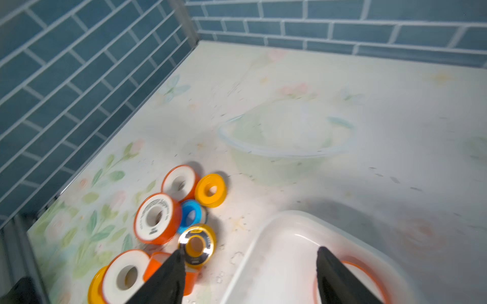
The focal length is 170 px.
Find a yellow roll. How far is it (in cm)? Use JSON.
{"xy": [212, 181], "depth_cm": 32.1}
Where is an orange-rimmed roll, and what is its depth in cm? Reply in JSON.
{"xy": [166, 210], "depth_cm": 28.0}
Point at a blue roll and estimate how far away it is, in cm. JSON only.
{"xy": [193, 210], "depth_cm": 30.4}
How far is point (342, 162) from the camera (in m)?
0.29
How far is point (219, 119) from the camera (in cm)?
41.4
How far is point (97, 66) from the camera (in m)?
0.46
